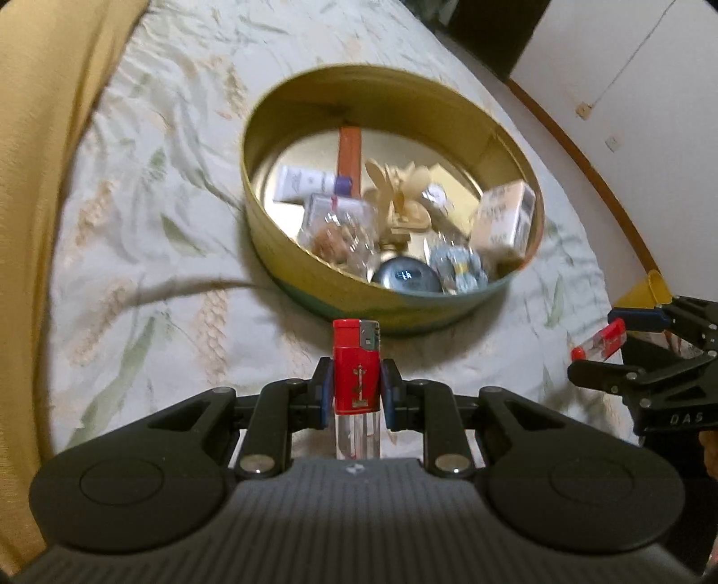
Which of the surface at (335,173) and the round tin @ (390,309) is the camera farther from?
The surface at (335,173) sits farther back.
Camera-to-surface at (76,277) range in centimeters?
About 20.4 cm.
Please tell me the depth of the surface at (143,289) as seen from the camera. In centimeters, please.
Roughly 22.2 cm.
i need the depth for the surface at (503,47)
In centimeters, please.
That's 181.3 cm.
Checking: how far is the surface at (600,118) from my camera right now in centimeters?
It's about 140.1 cm away.
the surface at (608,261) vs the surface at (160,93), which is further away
I think the surface at (608,261).
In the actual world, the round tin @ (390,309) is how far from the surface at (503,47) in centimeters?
Close to 264.1 cm.
